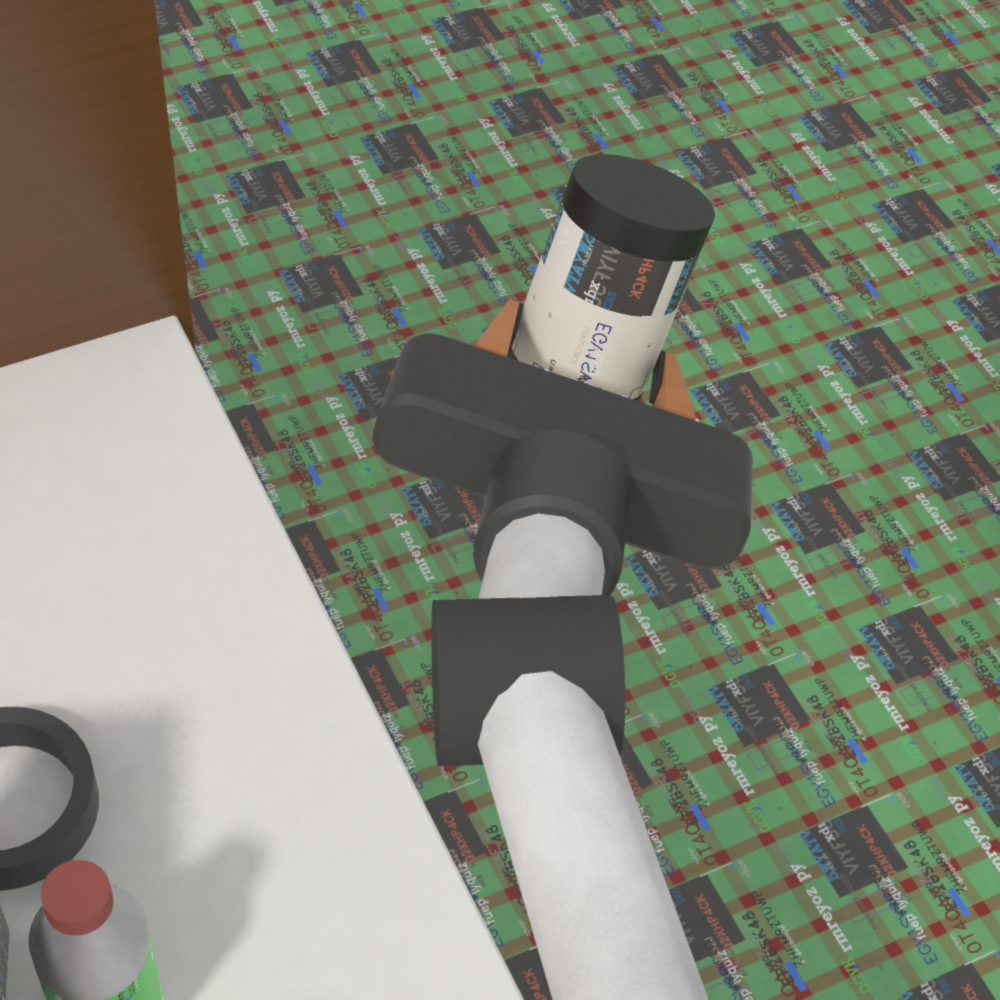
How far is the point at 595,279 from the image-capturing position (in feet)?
2.643

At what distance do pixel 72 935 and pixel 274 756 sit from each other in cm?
22.0

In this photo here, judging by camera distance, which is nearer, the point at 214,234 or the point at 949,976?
the point at 949,976

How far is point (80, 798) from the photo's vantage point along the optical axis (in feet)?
3.282

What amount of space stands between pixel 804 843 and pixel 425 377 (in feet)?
4.579

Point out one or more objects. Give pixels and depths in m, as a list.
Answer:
- bottle (613, 273): 0.802 m

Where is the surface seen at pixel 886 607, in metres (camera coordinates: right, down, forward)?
(0.448, 0.125, 2.228)

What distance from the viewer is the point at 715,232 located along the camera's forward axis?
2599 millimetres

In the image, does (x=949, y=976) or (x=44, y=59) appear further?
(x=949, y=976)

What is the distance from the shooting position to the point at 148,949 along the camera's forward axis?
0.885m

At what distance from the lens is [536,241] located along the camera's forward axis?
8.443ft

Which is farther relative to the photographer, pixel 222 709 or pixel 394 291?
pixel 394 291

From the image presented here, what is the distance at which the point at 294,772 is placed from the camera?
1.045 m

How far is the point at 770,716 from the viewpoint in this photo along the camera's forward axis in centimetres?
213.0

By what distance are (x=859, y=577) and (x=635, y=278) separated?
150.7 centimetres

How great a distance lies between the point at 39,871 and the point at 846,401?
1614mm

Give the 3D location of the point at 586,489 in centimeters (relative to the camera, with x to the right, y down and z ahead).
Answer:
(3.1, -0.4, 69.9)

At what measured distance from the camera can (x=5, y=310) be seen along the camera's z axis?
1180mm
